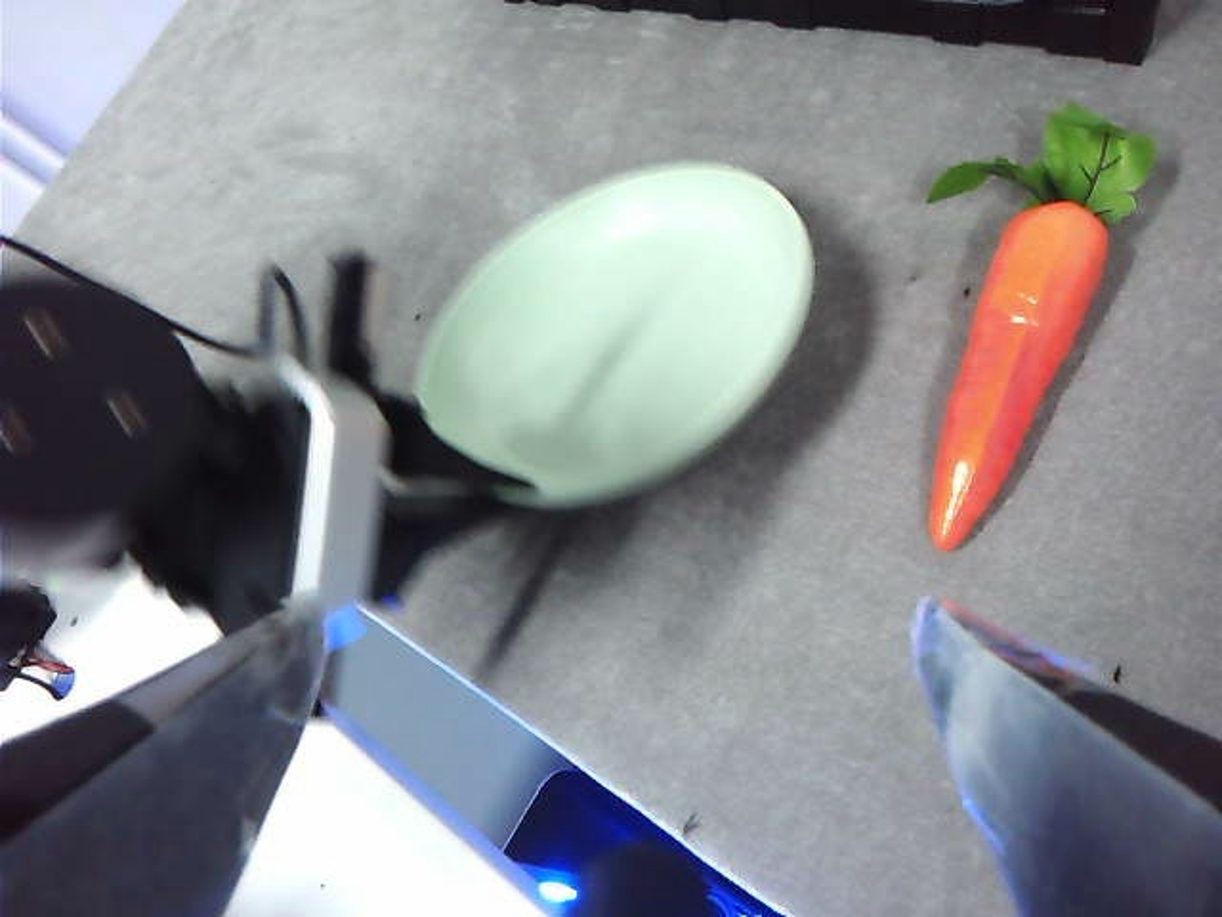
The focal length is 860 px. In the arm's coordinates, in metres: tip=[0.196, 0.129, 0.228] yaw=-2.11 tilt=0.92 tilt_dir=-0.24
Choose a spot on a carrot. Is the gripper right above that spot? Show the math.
Carrot: at (1051, 258)
Going straight down, the gripper lands at: (838, 797)
Error right in the picture ≈ 0.106 m
Error up in the picture ≈ 0.178 m
Picture right, in the arm's axes = (cos(yaw), sin(yaw)) = (cos(-2.11), sin(-2.11)) = (-0.513, -0.858)
Picture up, in the arm's axes = (-sin(yaw), cos(yaw)) = (0.858, -0.513)
Move = error right × picture right + error up × picture up = 0.106 × (-0.513, -0.858) + 0.178 × (0.858, -0.513) = (0.098, -0.182) m
New position = tip + move = (0.196, 0.129) + (0.098, -0.182) = (0.294, -0.053) m
Distance to move = √(0.098² + (-0.182)²) = 0.207 m
Lined up (within 0.02 m)? 0.207 ≥ 0.02, so no
